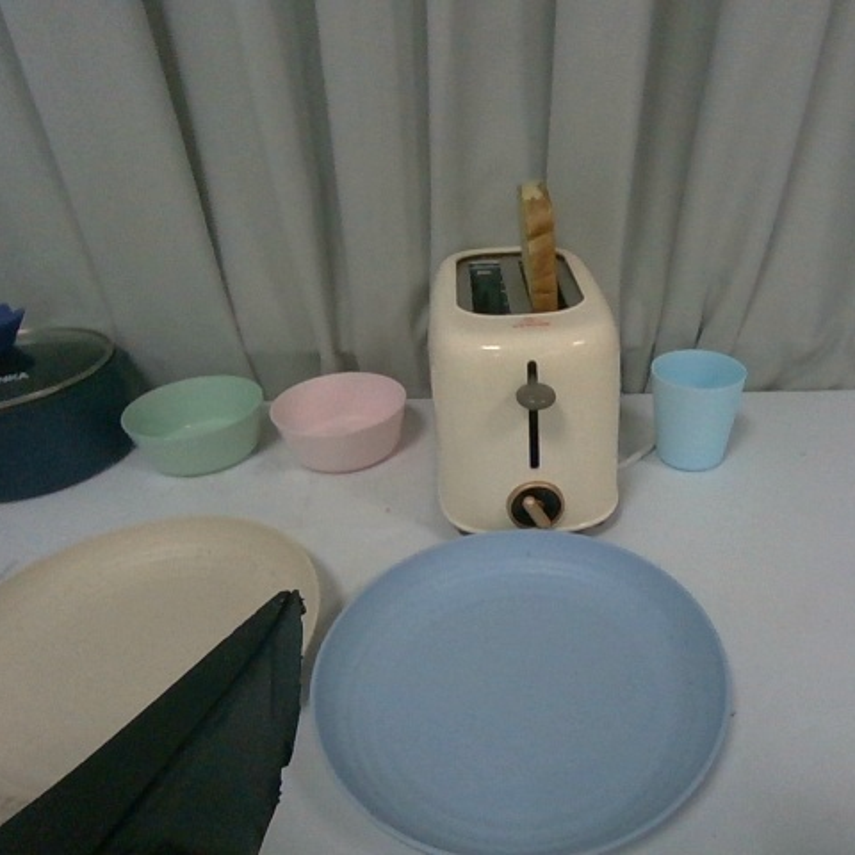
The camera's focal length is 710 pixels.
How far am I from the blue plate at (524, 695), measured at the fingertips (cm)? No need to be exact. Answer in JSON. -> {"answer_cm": 32}
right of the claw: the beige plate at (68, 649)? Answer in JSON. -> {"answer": false}
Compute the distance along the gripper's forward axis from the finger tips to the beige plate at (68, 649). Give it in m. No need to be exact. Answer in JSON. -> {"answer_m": 0.23}
